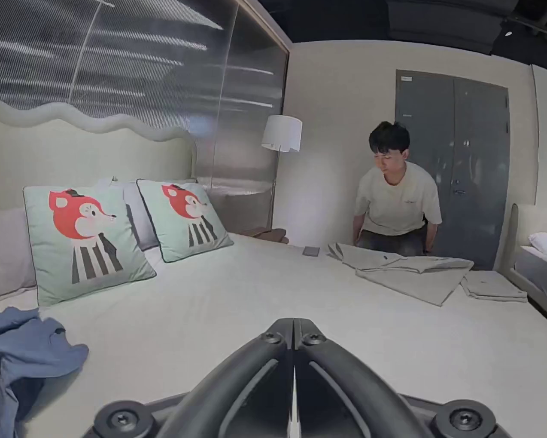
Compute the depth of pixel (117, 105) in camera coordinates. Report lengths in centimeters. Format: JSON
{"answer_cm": 108.5}
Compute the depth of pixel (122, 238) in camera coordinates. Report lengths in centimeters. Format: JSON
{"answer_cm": 73.2}
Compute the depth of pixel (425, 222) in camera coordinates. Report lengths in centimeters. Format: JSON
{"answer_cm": 136.7}
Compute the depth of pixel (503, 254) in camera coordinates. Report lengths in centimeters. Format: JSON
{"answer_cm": 192.7}
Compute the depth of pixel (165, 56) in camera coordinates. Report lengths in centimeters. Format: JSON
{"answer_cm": 128.5}
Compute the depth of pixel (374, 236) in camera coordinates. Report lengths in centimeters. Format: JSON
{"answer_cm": 150.8}
